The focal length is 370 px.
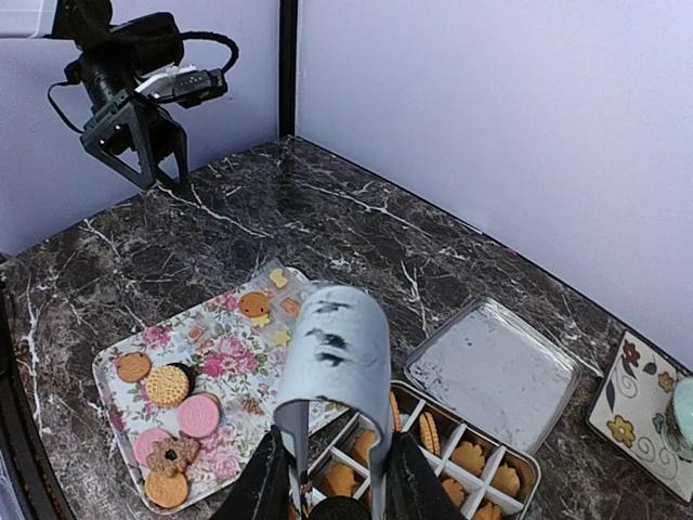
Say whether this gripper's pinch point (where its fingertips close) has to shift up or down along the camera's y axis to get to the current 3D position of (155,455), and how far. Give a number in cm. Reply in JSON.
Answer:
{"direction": "down", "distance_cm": 13.1}

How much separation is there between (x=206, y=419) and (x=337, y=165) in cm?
57.3

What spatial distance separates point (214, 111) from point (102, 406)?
2.041ft

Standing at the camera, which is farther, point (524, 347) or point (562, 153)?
point (562, 153)

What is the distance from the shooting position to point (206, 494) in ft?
0.90

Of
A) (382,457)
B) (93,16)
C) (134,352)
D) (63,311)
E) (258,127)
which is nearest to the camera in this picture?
(382,457)

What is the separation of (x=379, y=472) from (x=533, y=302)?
510mm

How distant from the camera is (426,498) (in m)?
0.06

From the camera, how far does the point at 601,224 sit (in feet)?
1.56

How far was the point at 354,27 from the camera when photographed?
63.1cm

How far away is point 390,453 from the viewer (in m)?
0.08

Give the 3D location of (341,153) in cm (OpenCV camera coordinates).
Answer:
(1.2, -24.5, 82.3)

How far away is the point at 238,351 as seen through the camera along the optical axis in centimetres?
40.9

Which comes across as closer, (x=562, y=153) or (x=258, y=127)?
(x=562, y=153)

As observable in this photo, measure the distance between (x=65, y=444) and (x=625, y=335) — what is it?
750 mm

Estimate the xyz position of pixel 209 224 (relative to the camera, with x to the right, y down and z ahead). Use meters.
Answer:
(-0.208, -0.059, 0.584)

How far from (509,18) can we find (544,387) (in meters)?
0.52

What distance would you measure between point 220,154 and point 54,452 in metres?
0.68

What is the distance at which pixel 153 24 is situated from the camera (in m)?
0.33

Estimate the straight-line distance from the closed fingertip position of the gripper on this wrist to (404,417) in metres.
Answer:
0.26

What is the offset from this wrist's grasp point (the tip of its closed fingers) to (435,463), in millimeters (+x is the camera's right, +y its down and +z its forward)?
(86, 124, 189)

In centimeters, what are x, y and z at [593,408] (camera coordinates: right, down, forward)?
(31.2, 17.9, 35.0)

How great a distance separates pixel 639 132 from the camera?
14.76 inches

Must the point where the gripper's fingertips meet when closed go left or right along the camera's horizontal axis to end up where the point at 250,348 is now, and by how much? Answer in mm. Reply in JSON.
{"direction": "left", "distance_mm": 99}

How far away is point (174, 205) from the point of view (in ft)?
2.03

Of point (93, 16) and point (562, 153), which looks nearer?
point (93, 16)

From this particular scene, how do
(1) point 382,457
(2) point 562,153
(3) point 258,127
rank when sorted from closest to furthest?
1. (1) point 382,457
2. (2) point 562,153
3. (3) point 258,127
